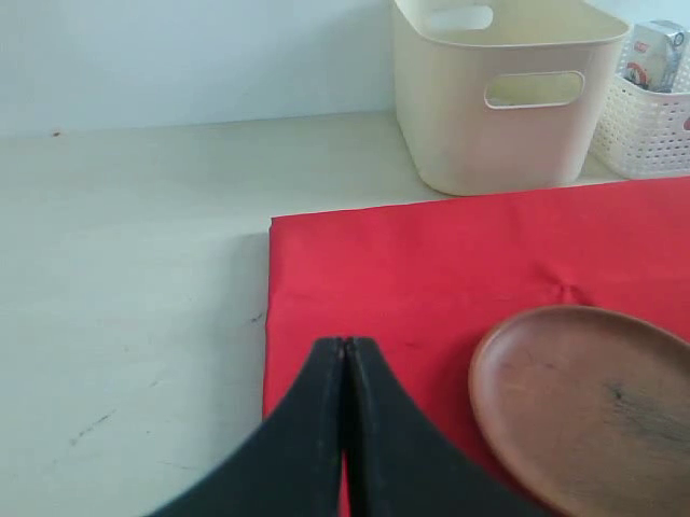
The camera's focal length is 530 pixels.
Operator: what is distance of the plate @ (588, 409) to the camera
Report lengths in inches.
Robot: Approx. 10.9 inches
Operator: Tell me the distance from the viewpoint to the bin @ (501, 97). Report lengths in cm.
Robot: Approx. 57.8 centimeters
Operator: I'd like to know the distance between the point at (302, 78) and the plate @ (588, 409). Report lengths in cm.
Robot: Approx. 47.7 centimeters
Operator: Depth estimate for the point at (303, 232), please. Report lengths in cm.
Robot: Approx. 42.0 centimeters
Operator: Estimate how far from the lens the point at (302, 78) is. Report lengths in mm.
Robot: Approx. 626 millimeters
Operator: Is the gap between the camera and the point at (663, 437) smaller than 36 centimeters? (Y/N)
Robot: Y
